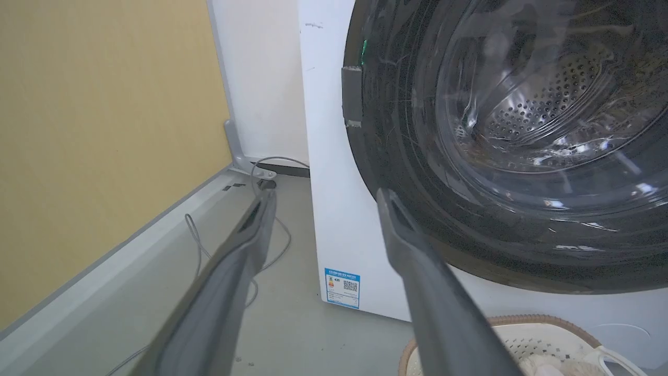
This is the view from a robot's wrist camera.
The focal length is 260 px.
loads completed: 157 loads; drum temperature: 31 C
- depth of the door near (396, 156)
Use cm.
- 29.6 centimetres.
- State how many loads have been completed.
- 157 loads have been completed.
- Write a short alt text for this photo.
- A gripper in front of a front-loading washer, next to a pale yellow panel.
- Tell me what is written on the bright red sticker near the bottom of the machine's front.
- The sticker there is blue and white rather than bright red, and its writing is too small to read.
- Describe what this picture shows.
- Two gripper fingers reach toward the gap beside a white front-loading washing machine, with a yellowish panel and a thin cable on the left and a basket at the lower right.
